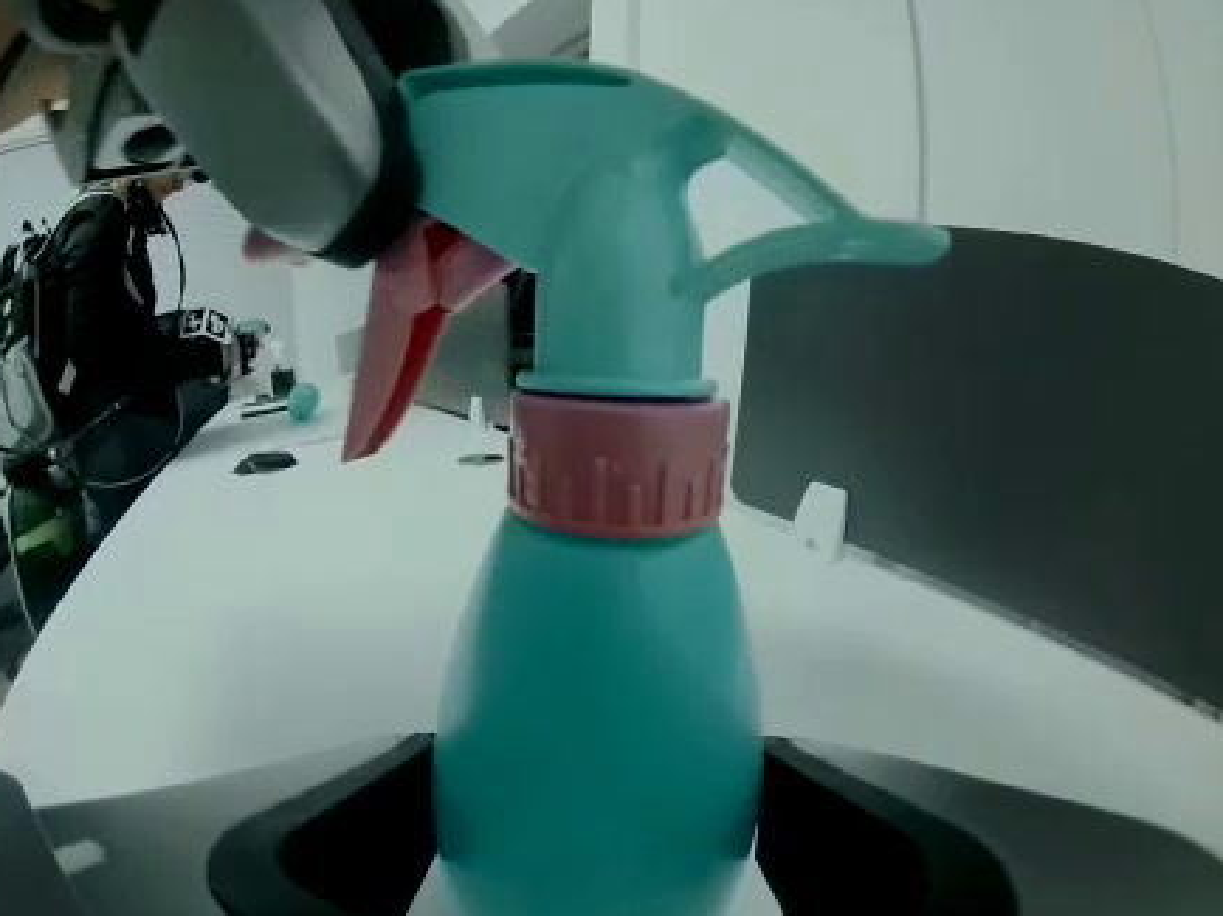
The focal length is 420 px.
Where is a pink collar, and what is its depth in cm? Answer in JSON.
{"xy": [615, 463], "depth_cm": 6.7}
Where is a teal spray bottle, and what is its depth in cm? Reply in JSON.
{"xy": [598, 722], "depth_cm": 6.8}
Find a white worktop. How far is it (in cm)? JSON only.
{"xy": [255, 584], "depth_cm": 26.7}
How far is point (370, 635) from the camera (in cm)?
22.7
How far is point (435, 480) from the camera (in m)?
0.478
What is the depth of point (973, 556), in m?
0.233
